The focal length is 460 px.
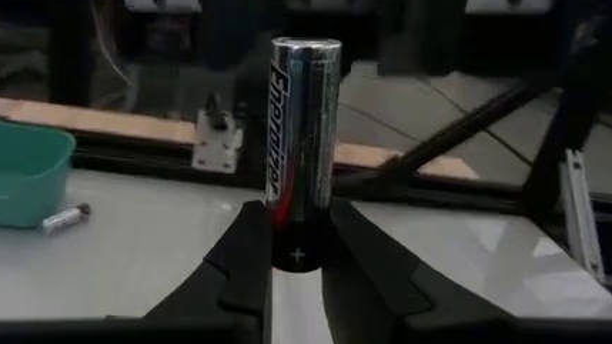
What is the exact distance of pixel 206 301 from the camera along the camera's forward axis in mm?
61

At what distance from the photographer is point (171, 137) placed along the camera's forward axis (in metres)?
0.598

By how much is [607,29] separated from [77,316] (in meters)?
0.589

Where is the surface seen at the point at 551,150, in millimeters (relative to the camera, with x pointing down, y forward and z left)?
(-28, 604, -299)

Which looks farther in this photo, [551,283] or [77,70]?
[77,70]

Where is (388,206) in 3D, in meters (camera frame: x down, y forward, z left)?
(0.041, 0.584, -0.099)

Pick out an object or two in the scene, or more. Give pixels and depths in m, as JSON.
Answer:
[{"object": "teal bin", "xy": [6, 190], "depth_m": 0.372}]

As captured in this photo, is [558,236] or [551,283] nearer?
[551,283]

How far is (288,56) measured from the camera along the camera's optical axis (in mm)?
88

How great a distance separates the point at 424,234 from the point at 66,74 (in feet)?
4.326

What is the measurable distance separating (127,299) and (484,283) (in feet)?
1.120

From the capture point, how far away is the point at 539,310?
468 millimetres

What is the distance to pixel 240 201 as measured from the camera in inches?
20.48

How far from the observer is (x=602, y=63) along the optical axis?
542mm

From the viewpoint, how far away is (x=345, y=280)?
82 mm

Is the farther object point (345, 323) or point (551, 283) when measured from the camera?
point (551, 283)

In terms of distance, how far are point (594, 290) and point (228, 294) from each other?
563 millimetres

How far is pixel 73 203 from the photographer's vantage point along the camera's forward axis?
1.459 feet
